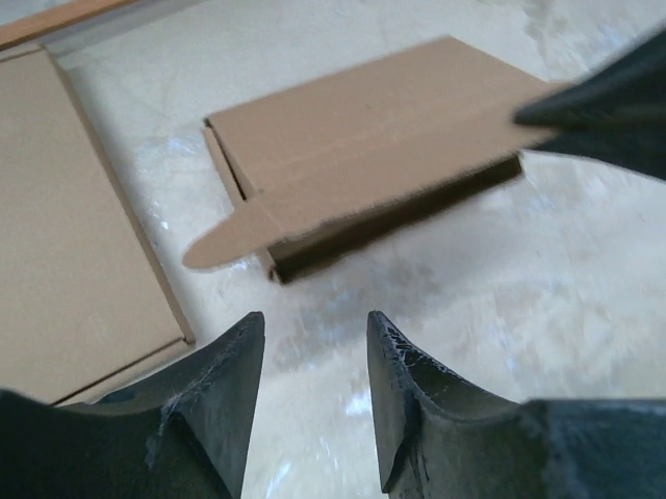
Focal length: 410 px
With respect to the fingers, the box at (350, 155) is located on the right.
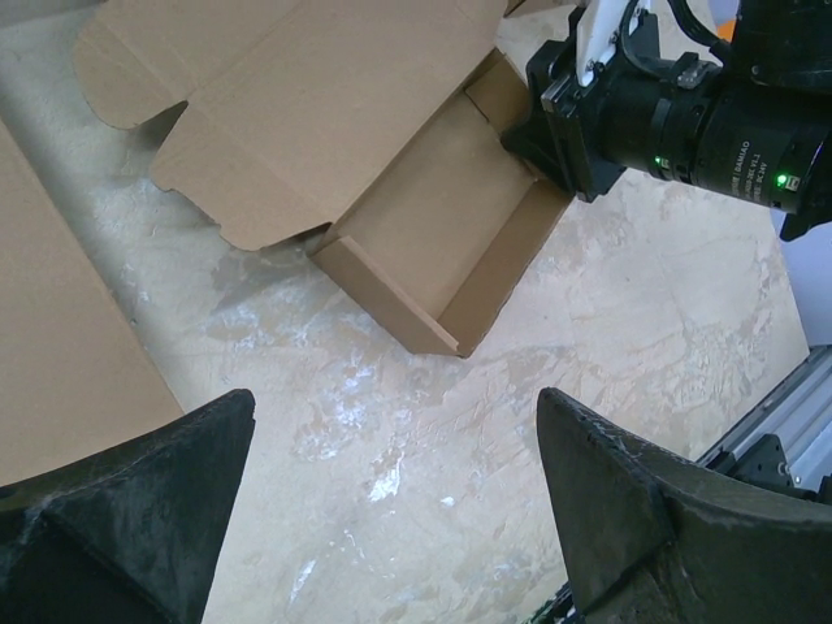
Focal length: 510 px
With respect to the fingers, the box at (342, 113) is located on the left.
